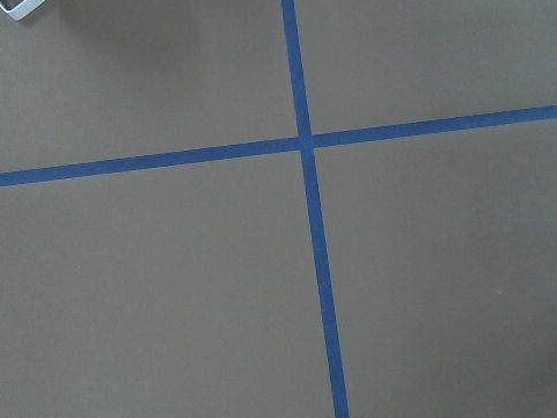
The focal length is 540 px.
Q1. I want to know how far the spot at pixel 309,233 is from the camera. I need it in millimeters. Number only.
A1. 394

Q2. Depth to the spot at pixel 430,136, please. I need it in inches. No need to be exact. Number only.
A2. 16

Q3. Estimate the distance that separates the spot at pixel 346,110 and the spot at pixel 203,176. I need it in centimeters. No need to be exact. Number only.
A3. 12

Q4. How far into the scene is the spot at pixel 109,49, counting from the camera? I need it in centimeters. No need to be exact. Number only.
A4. 40

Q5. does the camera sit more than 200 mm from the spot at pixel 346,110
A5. yes

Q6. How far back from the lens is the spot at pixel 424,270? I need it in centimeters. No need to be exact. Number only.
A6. 39

